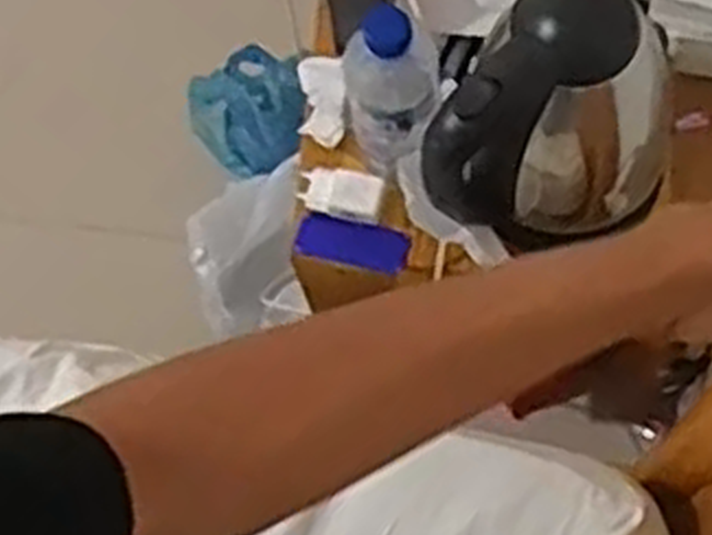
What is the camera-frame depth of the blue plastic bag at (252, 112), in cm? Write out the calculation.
Edge pixels: (246, 45), (245, 179)
Actual size parallel to the image plane ~ 16.3 cm
Apparent size = sqrt((246 - 245)**2 + (179 - 45)**2) = 134 px
Focal length ~ 1230 px
Distance = focal length * actual size / apparent size = 1230 * 16.3 / 134 = 149.6 cm
